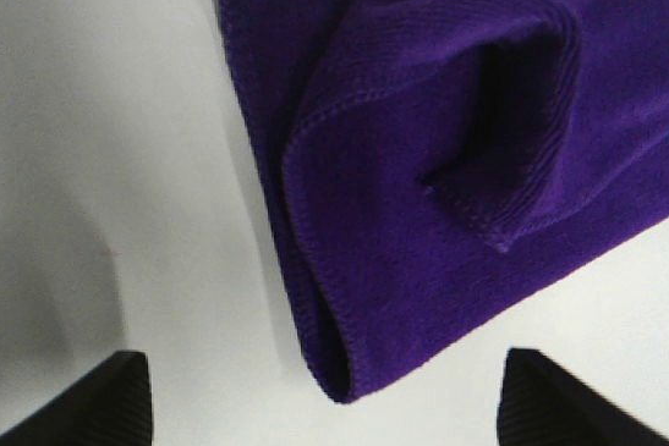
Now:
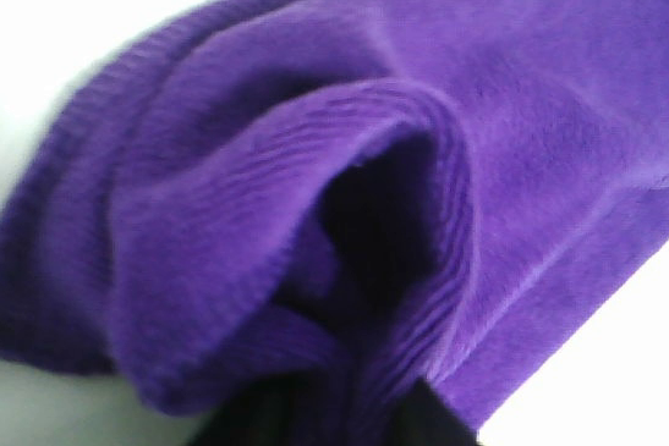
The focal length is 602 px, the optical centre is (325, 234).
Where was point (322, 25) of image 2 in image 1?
out of view
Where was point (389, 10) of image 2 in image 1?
out of view
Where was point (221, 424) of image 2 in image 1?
on the gripper
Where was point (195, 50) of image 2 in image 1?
out of view
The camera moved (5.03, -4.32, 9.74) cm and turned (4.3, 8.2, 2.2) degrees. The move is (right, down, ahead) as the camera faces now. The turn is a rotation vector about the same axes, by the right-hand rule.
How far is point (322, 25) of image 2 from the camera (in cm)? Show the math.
Match in image 1: out of view, so can't triangulate
Estimated depth ≈ 11.6 cm
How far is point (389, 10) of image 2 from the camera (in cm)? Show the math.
Match in image 1: out of view, so can't triangulate
Estimated depth ≈ 13.1 cm
